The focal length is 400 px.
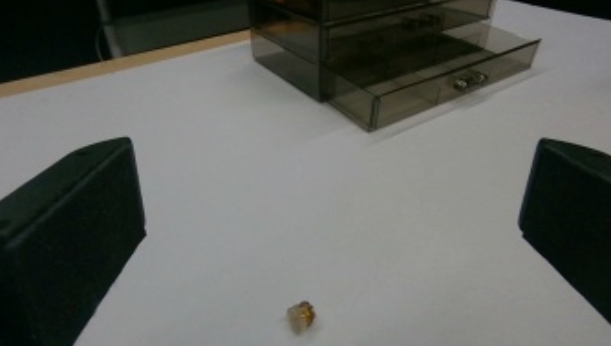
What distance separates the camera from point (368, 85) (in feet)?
1.274

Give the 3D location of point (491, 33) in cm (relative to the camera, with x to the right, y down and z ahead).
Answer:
(20.6, -15.4, 43.8)

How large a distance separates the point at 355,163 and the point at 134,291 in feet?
0.547

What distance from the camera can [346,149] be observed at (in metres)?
0.307

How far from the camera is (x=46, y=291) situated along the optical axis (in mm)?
61

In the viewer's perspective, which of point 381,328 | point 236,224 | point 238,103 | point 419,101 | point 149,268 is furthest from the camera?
point 238,103

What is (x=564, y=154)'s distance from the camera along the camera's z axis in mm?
81

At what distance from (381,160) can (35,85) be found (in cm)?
41.3

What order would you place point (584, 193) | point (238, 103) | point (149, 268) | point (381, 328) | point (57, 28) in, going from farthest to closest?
1. point (57, 28)
2. point (238, 103)
3. point (149, 268)
4. point (381, 328)
5. point (584, 193)

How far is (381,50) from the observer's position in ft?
1.229

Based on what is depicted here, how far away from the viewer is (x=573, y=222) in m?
0.079

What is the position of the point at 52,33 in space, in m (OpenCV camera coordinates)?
(-0.901, -0.494, 1.394)

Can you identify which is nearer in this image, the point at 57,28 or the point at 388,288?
the point at 388,288

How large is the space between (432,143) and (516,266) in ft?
0.404

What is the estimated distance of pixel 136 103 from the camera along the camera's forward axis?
0.376 meters

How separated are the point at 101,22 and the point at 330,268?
1.619 meters

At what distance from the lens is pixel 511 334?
18.2 cm

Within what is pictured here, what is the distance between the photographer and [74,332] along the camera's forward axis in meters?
0.067

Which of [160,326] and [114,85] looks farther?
[114,85]

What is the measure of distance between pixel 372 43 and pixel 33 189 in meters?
0.339

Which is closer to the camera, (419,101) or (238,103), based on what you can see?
(419,101)

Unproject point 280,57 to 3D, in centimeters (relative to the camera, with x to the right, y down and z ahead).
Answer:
(-2.5, -11.6, 39.7)

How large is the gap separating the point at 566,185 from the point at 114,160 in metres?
0.092
